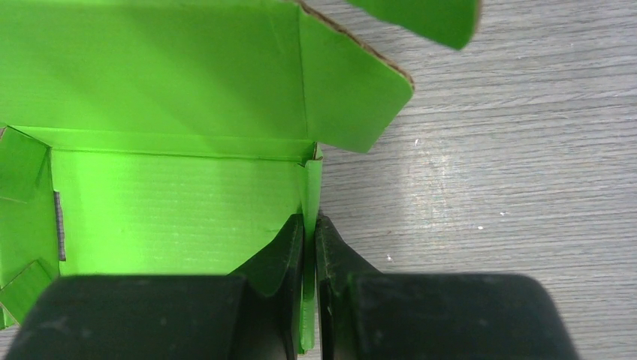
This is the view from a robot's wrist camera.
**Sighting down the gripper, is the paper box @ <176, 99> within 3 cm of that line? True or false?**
False.

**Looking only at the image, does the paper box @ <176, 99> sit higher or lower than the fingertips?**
Higher.

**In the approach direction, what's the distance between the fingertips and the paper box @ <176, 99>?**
0.5 cm.

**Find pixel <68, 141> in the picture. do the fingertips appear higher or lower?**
Lower.

